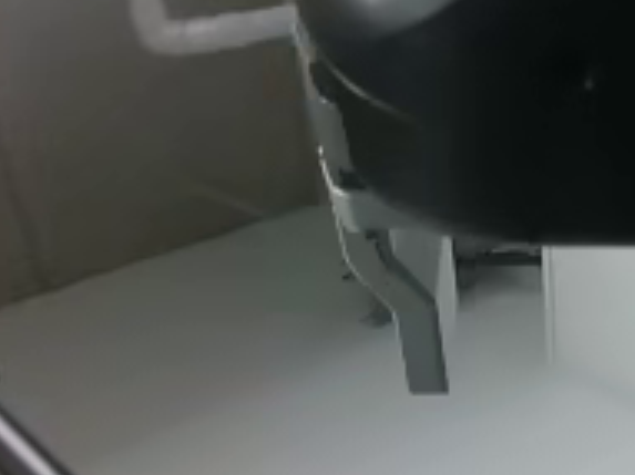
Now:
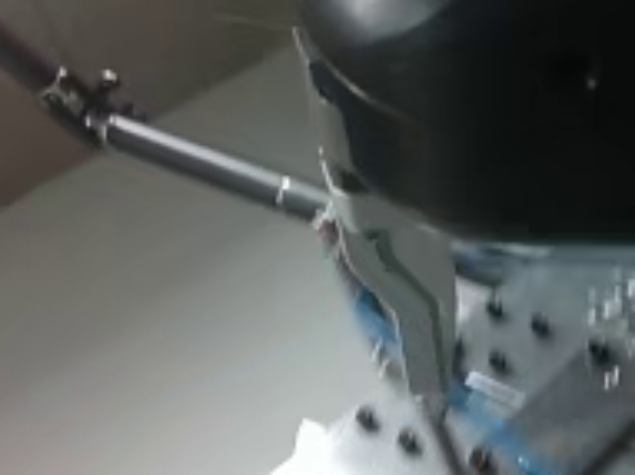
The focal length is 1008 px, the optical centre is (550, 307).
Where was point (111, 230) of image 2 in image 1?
[9, 396]
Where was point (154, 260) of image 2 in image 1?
[43, 442]
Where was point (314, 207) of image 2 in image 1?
out of view
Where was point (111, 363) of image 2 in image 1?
out of view
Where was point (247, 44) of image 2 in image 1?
[216, 219]
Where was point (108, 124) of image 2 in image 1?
out of view
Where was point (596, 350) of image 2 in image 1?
out of view
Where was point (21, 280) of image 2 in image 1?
out of view
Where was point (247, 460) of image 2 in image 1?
out of view
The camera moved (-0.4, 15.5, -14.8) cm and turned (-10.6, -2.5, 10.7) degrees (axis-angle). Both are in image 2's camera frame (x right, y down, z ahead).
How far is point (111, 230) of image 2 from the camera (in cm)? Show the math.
In image 1: (9, 396)
Lens distortion: small
Without the rotation = (9, 396) rotated by (10.6, 2.5, -10.7) degrees = (76, 302)
Disparity in y = 302 − 230 = 72 px
Pixels from centre = 302 − 307 = -5 px
Depth = (focal length × move down − pixels from centre × move ahead) ÷ disparity = (1008 × 15.5 − (-5) × (-14.8)) ÷ 72 = (15624 − 74) ÷ 72 = 15550 ÷ 72 = 216.0 cm
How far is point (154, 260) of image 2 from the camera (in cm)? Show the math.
In image 1: (43, 442)
Lens distortion: small
Without the rotation = (43, 442) rotated by (10.6, 2.5, -10.7) degrees = (120, 339)
Disparity in y = 339 − 260 = 79 px
Pixels from centre = 339 − 307 = 32 px
Depth = (focal length × move down − pixels from centre × move ahead) ÷ disparity = (1008 × 15.5 − 32 × (-14.8)) ÷ 79 = (15624 − (-473.6)) ÷ 79 = 16097.6 ÷ 79 = 203.8 cm
